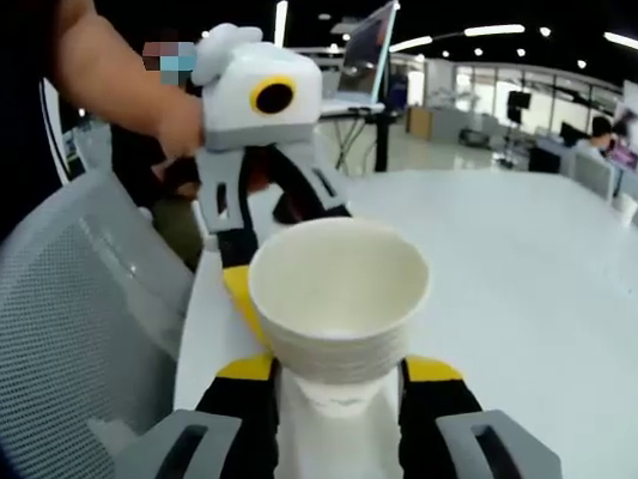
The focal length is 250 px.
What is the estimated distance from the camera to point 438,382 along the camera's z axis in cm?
7.5

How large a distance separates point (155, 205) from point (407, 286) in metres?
0.838

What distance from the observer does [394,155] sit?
3.593 meters

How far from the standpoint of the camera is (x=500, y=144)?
390.0 cm

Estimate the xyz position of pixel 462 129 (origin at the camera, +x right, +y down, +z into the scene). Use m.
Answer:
(2.831, -2.232, 4.158)

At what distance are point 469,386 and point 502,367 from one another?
0.120ft

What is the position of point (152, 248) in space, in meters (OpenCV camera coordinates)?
(-0.177, 0.008, 0.227)

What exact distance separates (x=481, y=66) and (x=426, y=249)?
612.8 centimetres

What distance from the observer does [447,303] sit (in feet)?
0.695

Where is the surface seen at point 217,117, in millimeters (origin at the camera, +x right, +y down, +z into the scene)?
(-63, -74, 133)

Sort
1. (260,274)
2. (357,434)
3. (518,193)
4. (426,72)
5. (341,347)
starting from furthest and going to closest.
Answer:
1. (426,72)
2. (518,193)
3. (357,434)
4. (260,274)
5. (341,347)

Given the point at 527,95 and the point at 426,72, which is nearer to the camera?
the point at 527,95

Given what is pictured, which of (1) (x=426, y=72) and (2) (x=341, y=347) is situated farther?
(1) (x=426, y=72)

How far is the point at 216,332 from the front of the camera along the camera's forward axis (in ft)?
0.656

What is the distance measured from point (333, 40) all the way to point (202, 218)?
6.403 metres

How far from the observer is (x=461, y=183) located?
48.7cm

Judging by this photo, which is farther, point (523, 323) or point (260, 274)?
point (523, 323)

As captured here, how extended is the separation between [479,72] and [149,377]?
251.22 inches

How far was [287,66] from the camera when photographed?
4.88 inches

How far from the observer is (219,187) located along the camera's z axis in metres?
0.152

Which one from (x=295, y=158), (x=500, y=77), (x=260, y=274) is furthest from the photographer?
(x=500, y=77)

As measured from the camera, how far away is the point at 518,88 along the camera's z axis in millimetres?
3265

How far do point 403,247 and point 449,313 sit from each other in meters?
0.151
